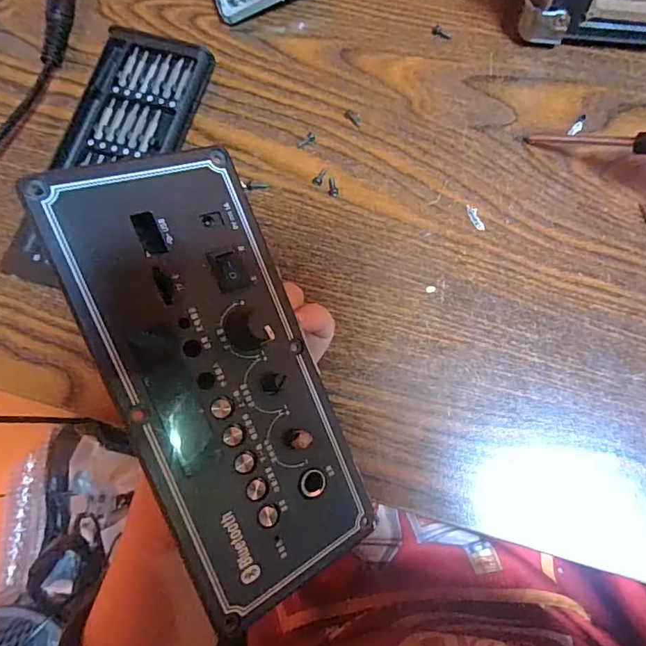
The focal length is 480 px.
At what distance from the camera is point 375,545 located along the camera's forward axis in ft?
1.200

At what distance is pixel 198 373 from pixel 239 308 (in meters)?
0.026

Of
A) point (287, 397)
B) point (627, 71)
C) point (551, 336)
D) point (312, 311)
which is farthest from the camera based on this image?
point (627, 71)

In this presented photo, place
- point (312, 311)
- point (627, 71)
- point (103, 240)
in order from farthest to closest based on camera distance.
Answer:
point (627, 71) > point (312, 311) > point (103, 240)

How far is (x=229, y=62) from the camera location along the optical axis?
29.5 centimetres

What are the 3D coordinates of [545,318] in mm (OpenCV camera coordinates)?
(118, -3, 242)

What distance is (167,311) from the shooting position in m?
0.158

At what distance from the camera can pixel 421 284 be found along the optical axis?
253 millimetres

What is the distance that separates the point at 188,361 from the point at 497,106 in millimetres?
229

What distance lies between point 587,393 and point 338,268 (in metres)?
0.146

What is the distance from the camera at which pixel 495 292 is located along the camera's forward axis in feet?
0.813

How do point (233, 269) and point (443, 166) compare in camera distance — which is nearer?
point (233, 269)

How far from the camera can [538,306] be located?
0.244m

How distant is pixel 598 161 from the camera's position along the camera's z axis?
254 mm

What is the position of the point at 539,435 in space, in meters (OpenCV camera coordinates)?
(0.110, 0.057, 0.231)

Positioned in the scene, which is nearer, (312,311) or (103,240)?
(103,240)

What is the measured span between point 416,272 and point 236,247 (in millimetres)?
117

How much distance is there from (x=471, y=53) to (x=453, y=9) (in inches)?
1.32

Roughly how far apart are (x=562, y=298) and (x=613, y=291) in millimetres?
28

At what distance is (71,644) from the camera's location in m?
0.243

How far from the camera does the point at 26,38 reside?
0.312 meters

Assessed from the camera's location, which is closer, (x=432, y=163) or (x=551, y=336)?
(x=551, y=336)

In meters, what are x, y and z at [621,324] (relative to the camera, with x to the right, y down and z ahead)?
(0.157, 0.001, 0.235)
